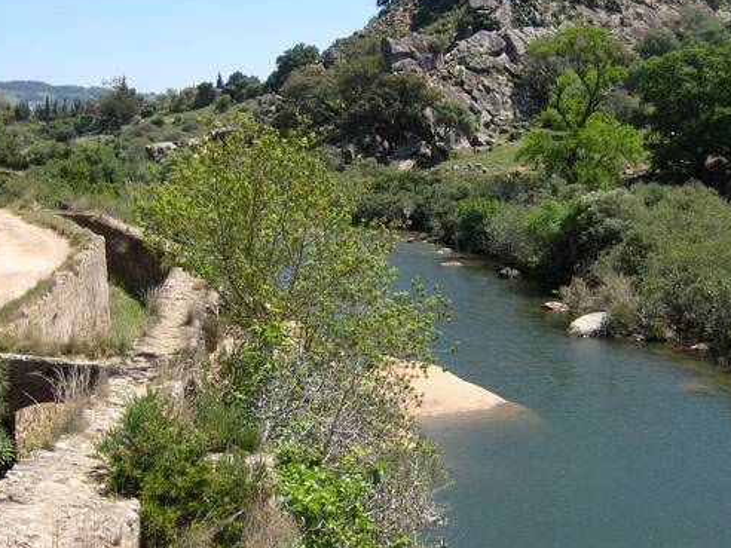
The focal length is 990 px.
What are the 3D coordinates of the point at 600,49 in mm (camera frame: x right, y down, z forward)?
(15247, -14527, 63888)

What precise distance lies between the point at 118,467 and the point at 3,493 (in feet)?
3.66

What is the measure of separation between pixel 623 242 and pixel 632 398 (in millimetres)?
15084

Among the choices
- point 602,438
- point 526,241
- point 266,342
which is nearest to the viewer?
point 266,342

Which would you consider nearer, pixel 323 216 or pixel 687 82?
pixel 323 216

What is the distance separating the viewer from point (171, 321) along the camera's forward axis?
1798cm

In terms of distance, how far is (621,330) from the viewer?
36.0 meters

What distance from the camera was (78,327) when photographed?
71.3ft

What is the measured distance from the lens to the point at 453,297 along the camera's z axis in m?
41.3

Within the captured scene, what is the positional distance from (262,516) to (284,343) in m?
5.15

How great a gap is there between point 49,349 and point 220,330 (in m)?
3.30

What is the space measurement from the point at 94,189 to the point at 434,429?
24.2m

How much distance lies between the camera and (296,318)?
54.4ft

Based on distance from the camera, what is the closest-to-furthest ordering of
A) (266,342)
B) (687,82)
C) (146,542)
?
(146,542) → (266,342) → (687,82)

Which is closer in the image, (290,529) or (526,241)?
(290,529)

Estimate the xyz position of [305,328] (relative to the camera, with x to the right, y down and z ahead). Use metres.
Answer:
(-0.99, 0.91, 16.37)

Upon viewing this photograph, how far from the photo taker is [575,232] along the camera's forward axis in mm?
45392

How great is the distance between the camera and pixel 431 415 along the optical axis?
2548 centimetres

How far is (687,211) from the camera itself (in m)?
44.1

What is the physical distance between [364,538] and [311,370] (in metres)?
4.80

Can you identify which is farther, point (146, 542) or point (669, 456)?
point (669, 456)

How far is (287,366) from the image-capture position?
570 inches

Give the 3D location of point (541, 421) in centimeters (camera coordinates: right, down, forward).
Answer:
(450, 376, 2556)
